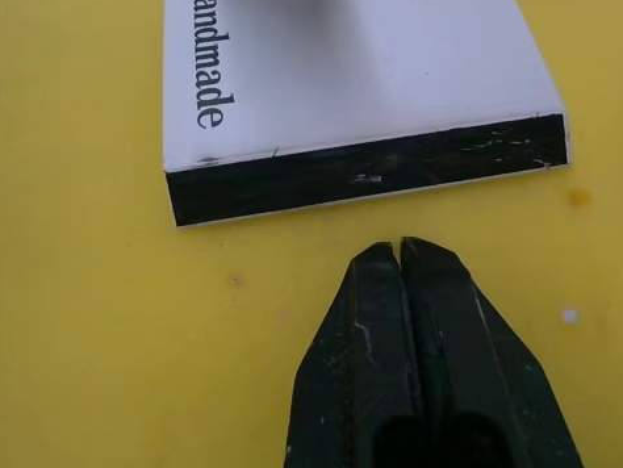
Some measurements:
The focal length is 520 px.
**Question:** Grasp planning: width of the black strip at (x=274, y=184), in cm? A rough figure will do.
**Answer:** 1cm

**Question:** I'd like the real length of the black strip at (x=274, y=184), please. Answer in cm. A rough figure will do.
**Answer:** 8cm

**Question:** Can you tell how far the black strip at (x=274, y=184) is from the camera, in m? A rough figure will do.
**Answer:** 0.10m

